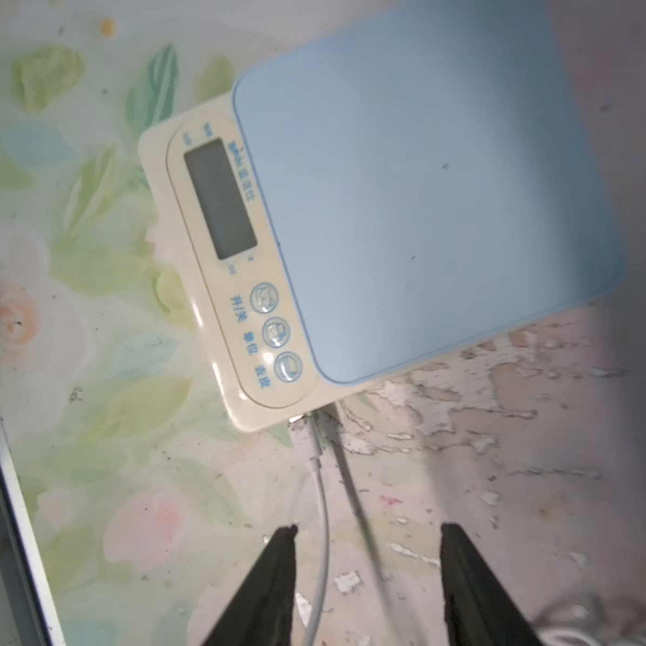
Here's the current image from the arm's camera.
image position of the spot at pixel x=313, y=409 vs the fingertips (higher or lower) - higher
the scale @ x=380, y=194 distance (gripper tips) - 11.8 centimetres
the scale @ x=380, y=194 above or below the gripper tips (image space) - above
